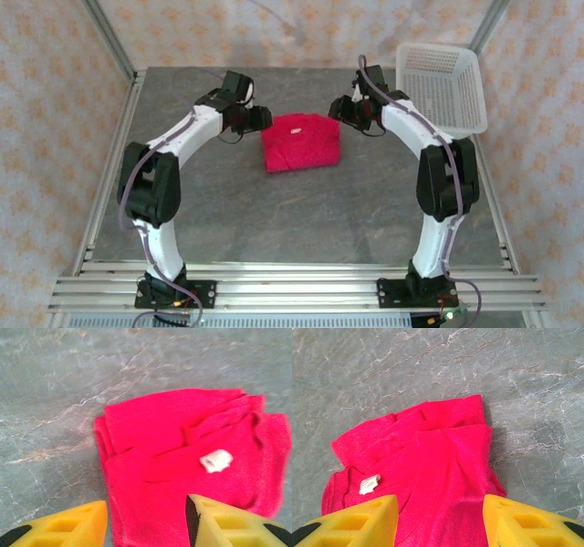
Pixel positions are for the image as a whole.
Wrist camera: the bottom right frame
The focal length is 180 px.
Input: Along the approach direction, how far must the gripper still advance to reach the shirt at (433, 465)? Round it.
Output: 7 centimetres.
Input: Is the closest approach of the TCP's axis to the shirt at (433, 465) within 1 centimetre? Answer yes or no.
Output: No.
